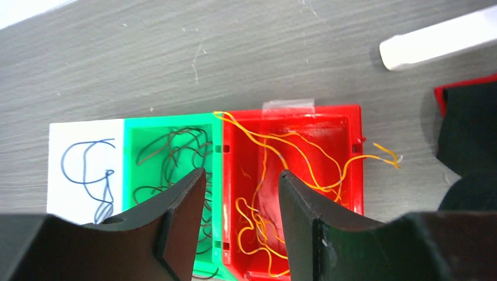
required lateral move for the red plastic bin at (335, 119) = right
